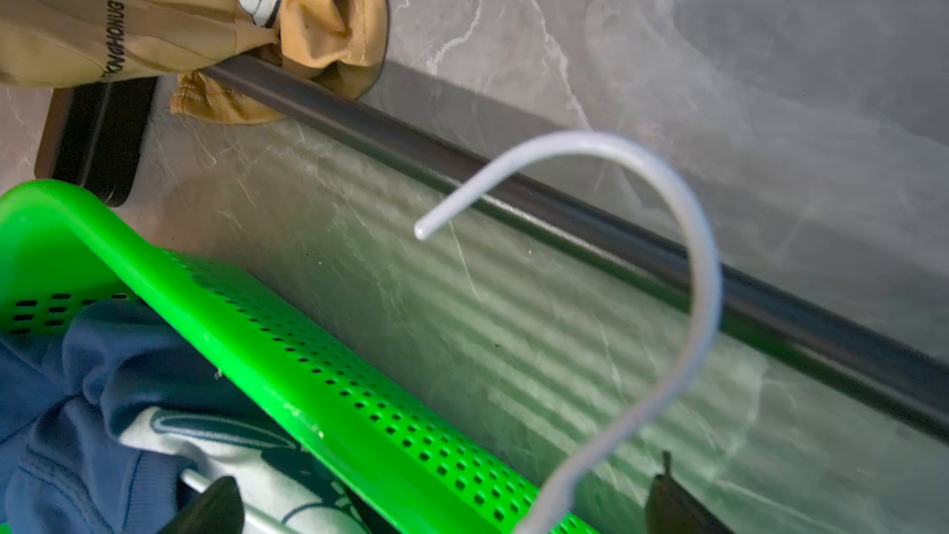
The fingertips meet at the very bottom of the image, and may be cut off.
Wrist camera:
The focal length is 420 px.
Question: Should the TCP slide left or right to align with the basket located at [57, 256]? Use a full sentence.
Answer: Aligning the TCP with the basket located at [57, 256] requires a shift to the left.

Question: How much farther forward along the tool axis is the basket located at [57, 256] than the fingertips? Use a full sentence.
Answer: The basket located at [57, 256] lies ahead of the gripper tips, along the gripper axis, by 0.109 meters.

